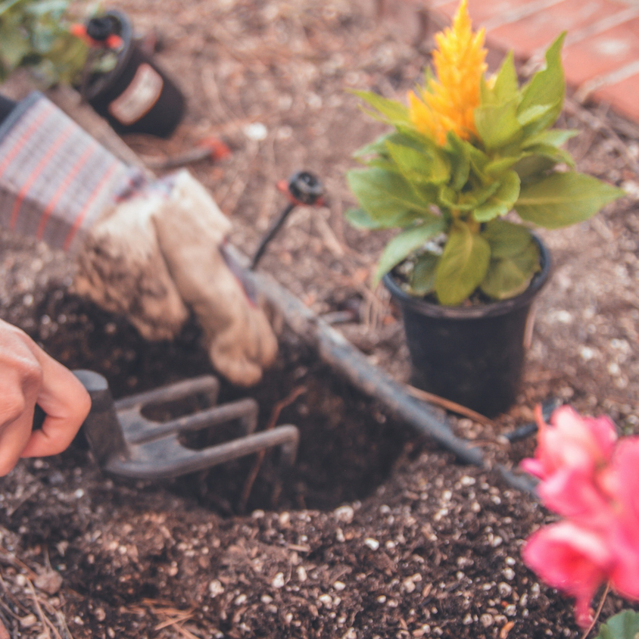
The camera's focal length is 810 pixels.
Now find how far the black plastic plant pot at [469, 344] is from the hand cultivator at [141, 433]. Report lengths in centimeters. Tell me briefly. About 21.0 cm, straight-line.
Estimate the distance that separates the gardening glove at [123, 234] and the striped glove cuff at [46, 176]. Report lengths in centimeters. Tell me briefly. That's roughly 6.0 cm.
